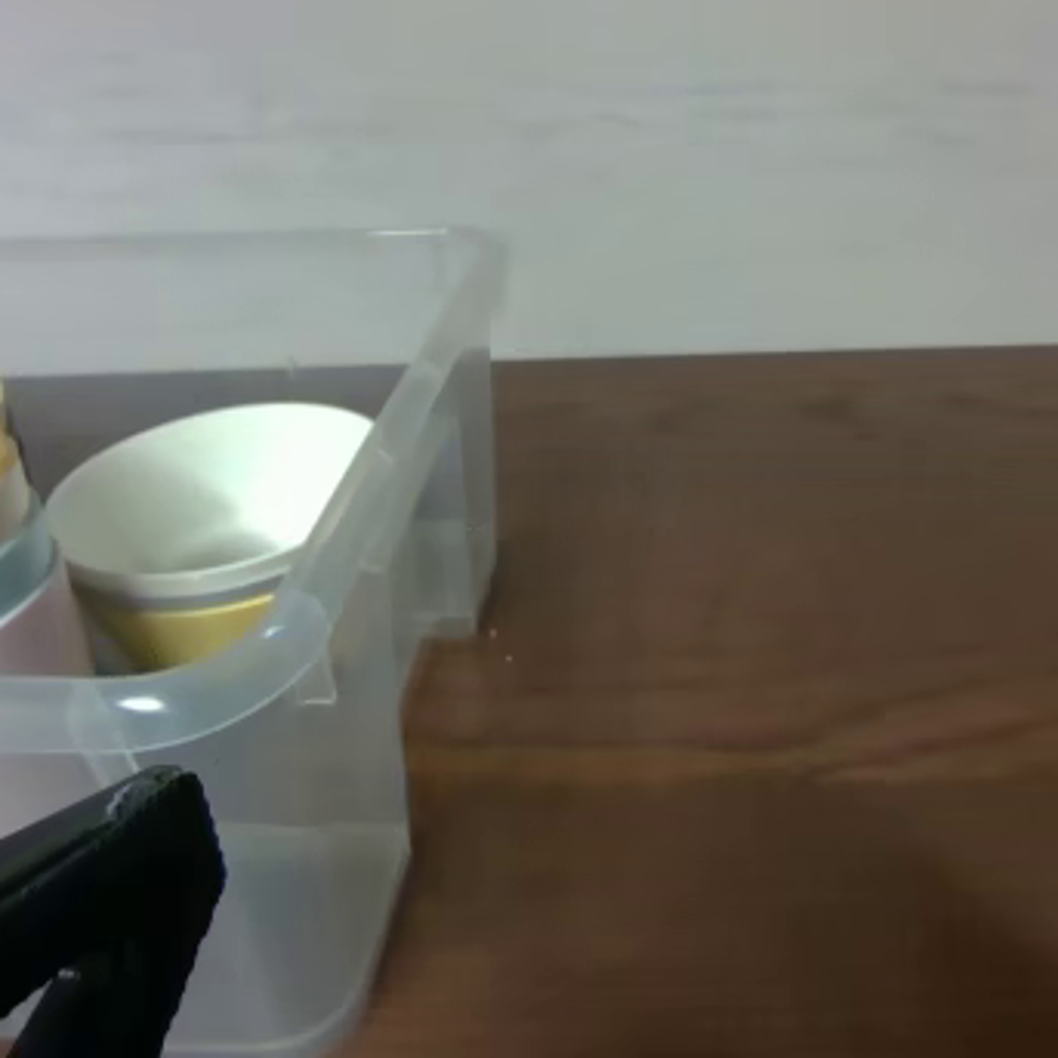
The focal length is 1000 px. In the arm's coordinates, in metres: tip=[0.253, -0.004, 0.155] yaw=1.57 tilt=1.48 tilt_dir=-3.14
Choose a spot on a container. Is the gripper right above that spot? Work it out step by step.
Container: pixel (368, 535)
Going straight down, the gripper lands: below the picture
Error right in the picture ≈ -0.069 m
Error up in the picture ≈ 0.115 m
Picture right, in the arm's axes = (cos(yaw), sin(yaw)) = (cos(1.57), sin(1.57)) = (0.001, 1.000)
Picture up, in the arm's axes = (-sin(yaw), cos(yaw)) = (-1.000, 0.001)
Move = error right × picture right + error up × picture up = -0.069 × (0.001, 1.000) + 0.115 × (-1.000, 0.001) = (-0.115, -0.069) m
Target = tip + move = (0.253, -0.004) + (-0.115, -0.069) = (0.138, -0.073) m
Distance to move = √((-0.115)² + (-0.069)²) = 0.134 m
Lined up (within 0.02 m)? 0.134 ≥ 0.02, so no
